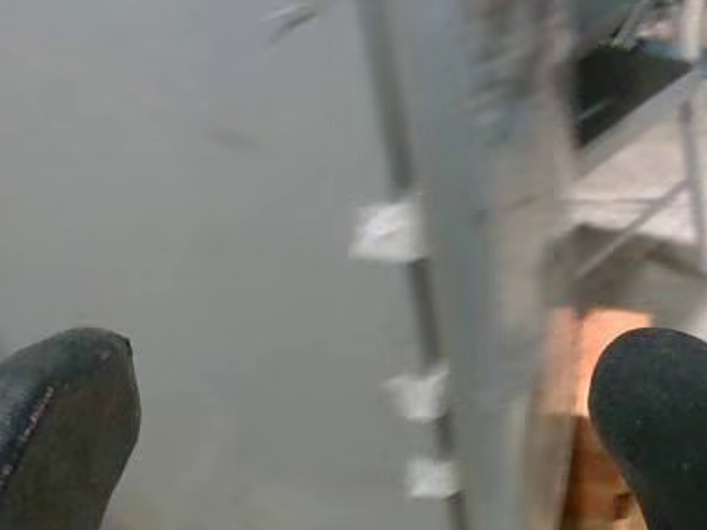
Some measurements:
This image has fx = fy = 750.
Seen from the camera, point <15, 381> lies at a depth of 7.2 centimetres.
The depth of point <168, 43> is 37.2 centimetres.
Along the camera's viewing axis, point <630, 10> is 117.0 centimetres out.
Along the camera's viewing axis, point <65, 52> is 40.2 centimetres out.
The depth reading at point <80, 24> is 38.8 centimetres.
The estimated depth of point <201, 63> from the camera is 37.1 centimetres.
